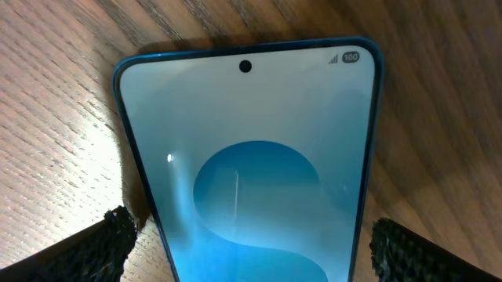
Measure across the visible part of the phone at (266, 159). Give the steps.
Actual size ≈ 7.9 cm
Edge pixels: (136, 159), (369, 159)
Apparent size = 369 − 136 = 233 px
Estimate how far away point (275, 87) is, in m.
0.076
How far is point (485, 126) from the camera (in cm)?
9.1
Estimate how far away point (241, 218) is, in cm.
9.5
